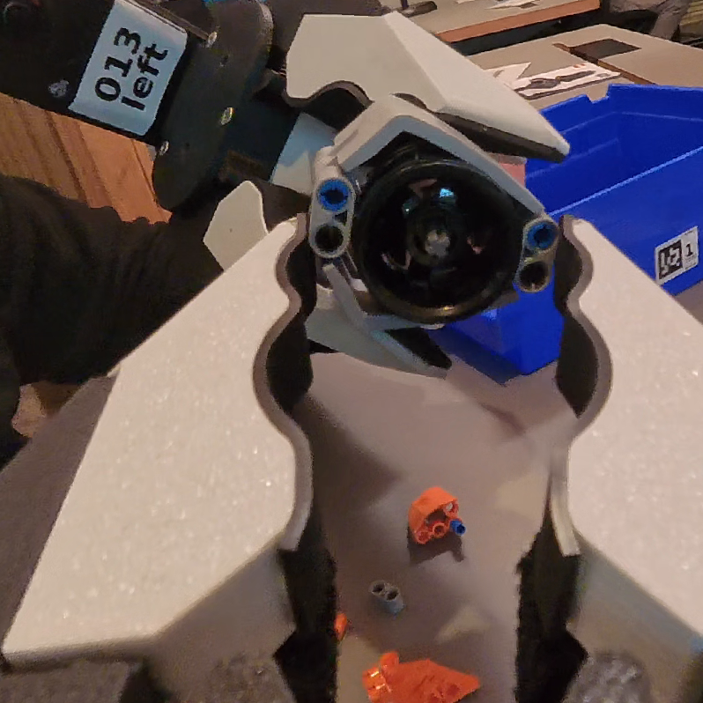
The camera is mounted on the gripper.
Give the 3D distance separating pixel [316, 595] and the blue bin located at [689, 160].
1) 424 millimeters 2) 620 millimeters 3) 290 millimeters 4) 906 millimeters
1
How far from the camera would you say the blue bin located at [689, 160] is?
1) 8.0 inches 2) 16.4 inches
2
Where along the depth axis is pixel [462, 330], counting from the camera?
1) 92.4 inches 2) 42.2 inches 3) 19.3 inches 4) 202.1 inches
3
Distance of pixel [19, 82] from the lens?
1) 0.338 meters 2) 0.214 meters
2
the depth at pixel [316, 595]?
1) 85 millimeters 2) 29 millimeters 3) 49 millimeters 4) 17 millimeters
1
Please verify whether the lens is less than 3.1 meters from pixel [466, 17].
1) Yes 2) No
1
